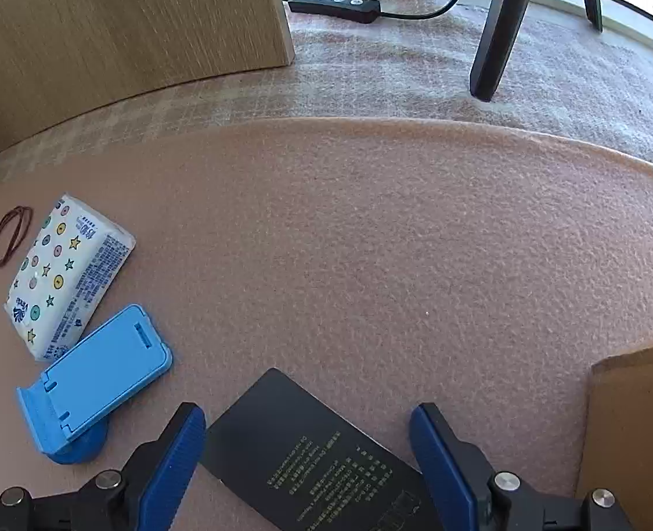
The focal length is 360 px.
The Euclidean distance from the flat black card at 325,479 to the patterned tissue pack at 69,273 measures 0.139m.
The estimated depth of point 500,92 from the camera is 0.169m.
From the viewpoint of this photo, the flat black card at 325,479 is 0.111m away.
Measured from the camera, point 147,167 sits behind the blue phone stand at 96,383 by 0.058m.
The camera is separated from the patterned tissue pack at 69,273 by 0.132m.
